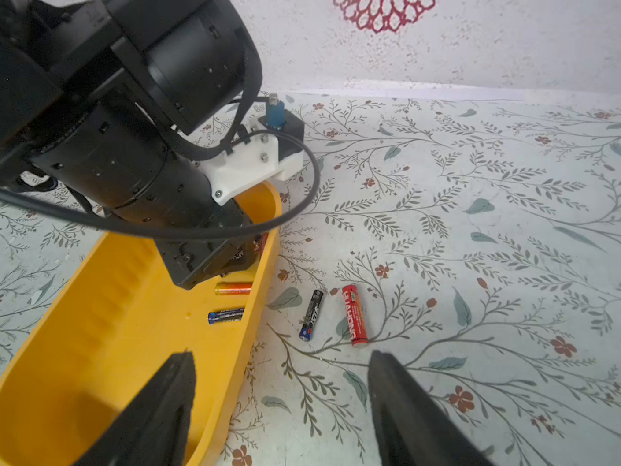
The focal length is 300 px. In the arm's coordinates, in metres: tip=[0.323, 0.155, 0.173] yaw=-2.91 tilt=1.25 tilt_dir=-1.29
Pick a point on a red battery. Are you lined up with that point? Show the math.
Red battery: pixel (359, 336)
Spot straight below the gripper: (320, 452)
Gap right in the picture ≈ 0.038 m
Gap up in the picture ≈ 0.067 m
Picture right, in the arm's axes = (cos(yaw), sin(yaw)) = (cos(-2.91), sin(-2.91)) = (-0.973, -0.230)
Picture up, in the arm's axes = (-sin(yaw), cos(yaw)) = (0.230, -0.973)
Move = gap right × picture right + gap up × picture up = 0.038 × (-0.973, -0.230) + 0.067 × (0.230, -0.973) = (-0.022, -0.074) m
Goal = tip + move = (0.323, 0.155) + (-0.022, -0.074) = (0.301, 0.081) m
Length of the move = √((-0.022)² + (-0.074)²) = 0.077 m
Lined up (within 0.02 m)? 0.077 ≥ 0.02, so no
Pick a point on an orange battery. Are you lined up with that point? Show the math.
Orange battery: pixel (227, 288)
Spot straight below the gripper: (320, 452)
Gap right in the picture ≈ -0.079 m
Gap up in the picture ≈ 0.117 m
Picture right, in the arm's axes = (cos(yaw), sin(yaw)) = (cos(-2.91), sin(-2.91)) = (-0.973, -0.230)
Picture up, in the arm's axes = (-sin(yaw), cos(yaw)) = (0.230, -0.973)
Move = gap right × picture right + gap up × picture up = -0.079 × (-0.973, -0.230) + 0.117 × (0.230, -0.973) = (0.104, -0.096) m
Goal = tip + move = (0.323, 0.155) + (0.104, -0.096) = (0.427, 0.059) m
Length of the move = √(0.104² + (-0.096)²) = 0.142 m
Lined up (within 0.02 m)? 0.142 ≥ 0.02, so no
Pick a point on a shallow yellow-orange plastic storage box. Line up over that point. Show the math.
Shallow yellow-orange plastic storage box: pixel (121, 319)
Spot straight below the gripper: (320, 452)
Gap right in the picture ≈ -0.184 m
Gap up in the picture ≈ 0.097 m
Picture right, in the arm's axes = (cos(yaw), sin(yaw)) = (cos(-2.91), sin(-2.91)) = (-0.973, -0.230)
Picture up, in the arm's axes = (-sin(yaw), cos(yaw)) = (0.230, -0.973)
Move = gap right × picture right + gap up × picture up = -0.184 × (-0.973, -0.230) + 0.097 × (0.230, -0.973) = (0.201, -0.052) m
Goal = tip + move = (0.323, 0.155) + (0.201, -0.052) = (0.524, 0.103) m
Length of the move = √(0.201² + (-0.052)²) = 0.208 m
Lined up already (within 0.02 m)? 0.208 ≥ 0.02, so no
